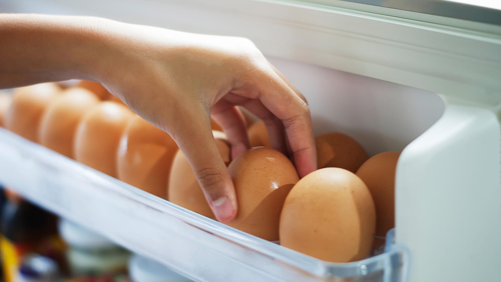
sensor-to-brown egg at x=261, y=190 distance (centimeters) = 32.4
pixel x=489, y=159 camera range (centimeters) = 30.1
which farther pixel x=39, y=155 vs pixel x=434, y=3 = pixel x=39, y=155
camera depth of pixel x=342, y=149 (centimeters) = 36.1
